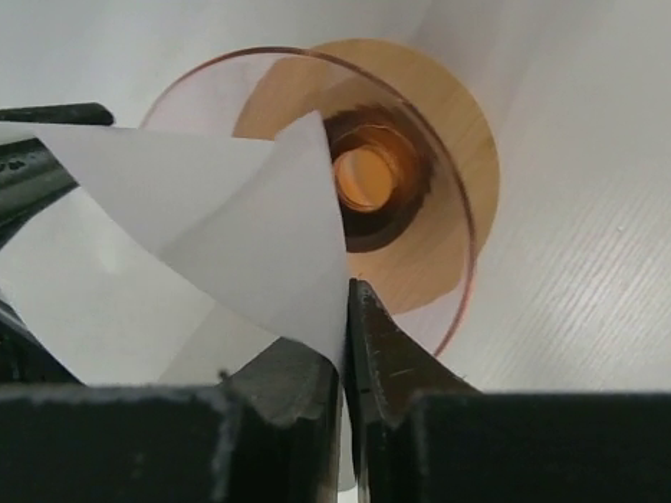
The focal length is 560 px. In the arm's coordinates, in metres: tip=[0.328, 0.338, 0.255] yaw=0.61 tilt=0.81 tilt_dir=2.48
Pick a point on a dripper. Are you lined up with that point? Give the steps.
Dripper: pixel (470, 253)
Going straight down, the gripper lands at: (411, 232)
Gap right in the picture ~ 0.026 m
Gap up in the picture ~ -0.008 m
Picture right, in the arm's axes = (cos(yaw), sin(yaw)) = (cos(0.61), sin(0.61)) = (0.820, 0.573)
Picture up, in the arm's axes = (-sin(yaw), cos(yaw)) = (-0.573, 0.820)
Move = gap right * picture right + gap up * picture up = 0.026 * (0.820, 0.573) + (-0.008) * (-0.573, 0.820) = (0.026, 0.008) m
Goal = tip + move = (0.328, 0.338) + (0.026, 0.008) = (0.354, 0.346) m
Distance to move = sqrt(0.026**2 + 0.008**2) = 0.027 m
Lined up (within 0.02 m)? 0.027 >= 0.02, so no
